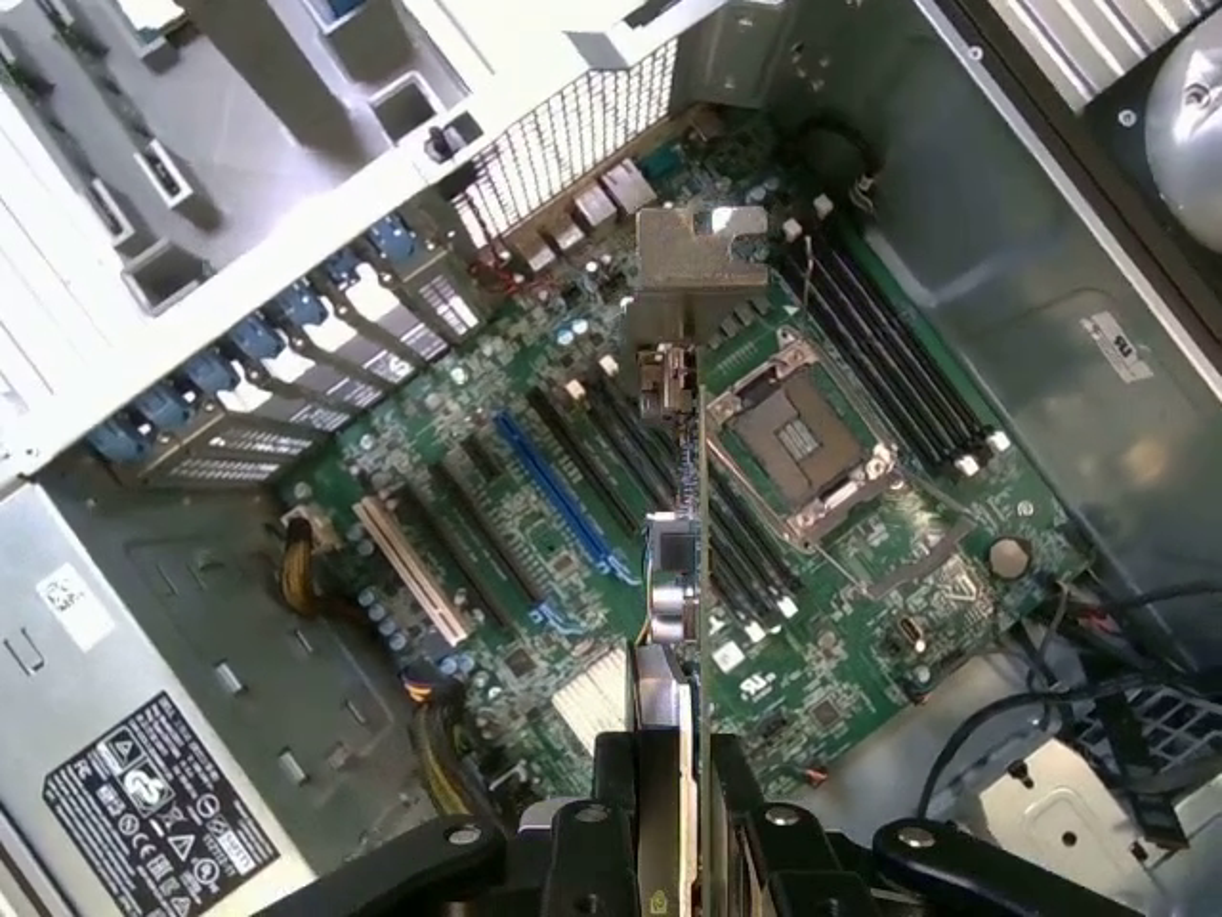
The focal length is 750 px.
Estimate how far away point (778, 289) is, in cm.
39.0
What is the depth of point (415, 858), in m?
0.09
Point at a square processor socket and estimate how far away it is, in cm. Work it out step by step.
Pixel: (795, 434)
Edges: (767, 396), (833, 487)
Size in pixels = √((833 - 767)² + (487 - 396)²) = 112 px
True size ≈ 5.7 cm
Depth = focal length · true size / size in pixels = 750 · 5.7 / 112 = 38.2 cm
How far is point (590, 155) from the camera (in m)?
0.34
